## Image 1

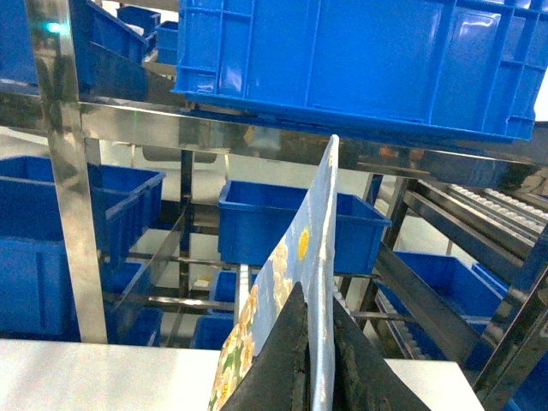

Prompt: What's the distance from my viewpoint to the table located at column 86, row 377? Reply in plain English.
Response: The depth is 18.0 inches.

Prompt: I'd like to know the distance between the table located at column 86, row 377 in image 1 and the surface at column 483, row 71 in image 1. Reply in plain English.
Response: It's about 24.2 inches.

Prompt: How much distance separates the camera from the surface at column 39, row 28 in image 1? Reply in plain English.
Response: It's 12.5 inches away.

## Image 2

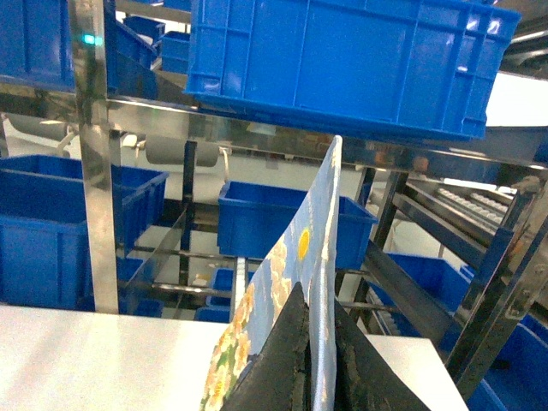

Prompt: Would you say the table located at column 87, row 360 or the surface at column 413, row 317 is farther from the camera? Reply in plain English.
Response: The surface at column 413, row 317, it's more distant.

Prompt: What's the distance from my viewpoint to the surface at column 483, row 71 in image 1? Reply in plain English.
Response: About 14.5 inches.

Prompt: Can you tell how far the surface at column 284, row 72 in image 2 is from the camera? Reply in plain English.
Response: 16.8 inches from the camera.

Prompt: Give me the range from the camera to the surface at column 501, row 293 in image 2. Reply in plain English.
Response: Around 24.3 inches.

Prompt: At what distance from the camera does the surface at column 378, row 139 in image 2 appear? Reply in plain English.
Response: It's about 18.5 inches away.

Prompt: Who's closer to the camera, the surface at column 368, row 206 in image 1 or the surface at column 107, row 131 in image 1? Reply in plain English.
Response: The surface at column 107, row 131 in image 1 is closer to the camera.

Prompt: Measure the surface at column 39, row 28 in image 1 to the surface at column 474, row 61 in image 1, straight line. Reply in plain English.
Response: About 17.1 inches.

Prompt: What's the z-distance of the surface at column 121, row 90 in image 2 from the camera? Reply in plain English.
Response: The depth is 18.7 inches.

